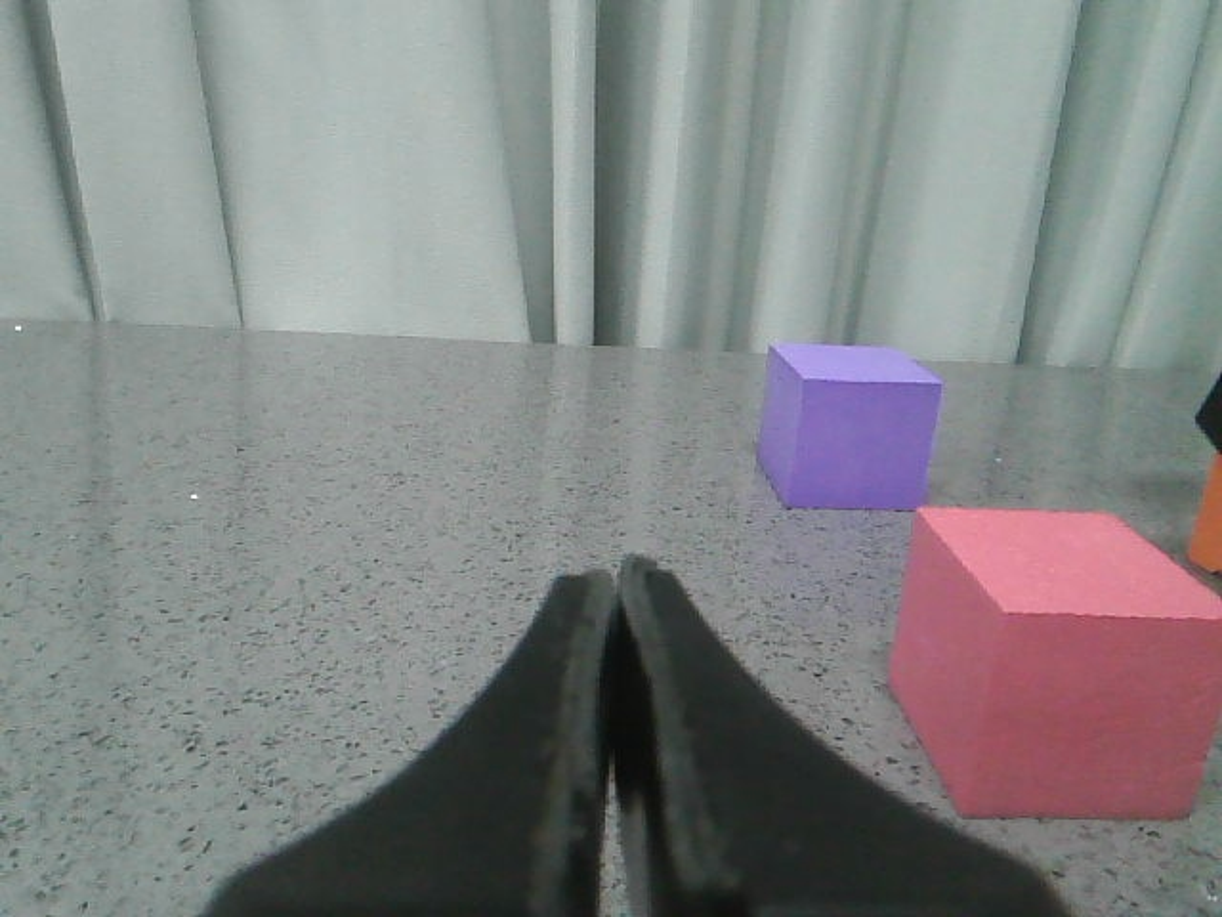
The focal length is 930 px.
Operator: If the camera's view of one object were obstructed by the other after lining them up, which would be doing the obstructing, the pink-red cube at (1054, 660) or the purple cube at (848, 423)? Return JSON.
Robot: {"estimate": "the pink-red cube"}
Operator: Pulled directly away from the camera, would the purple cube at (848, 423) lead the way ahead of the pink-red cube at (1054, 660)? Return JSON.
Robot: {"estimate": "yes"}
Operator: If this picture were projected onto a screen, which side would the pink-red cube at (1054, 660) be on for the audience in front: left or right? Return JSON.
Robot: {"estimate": "right"}
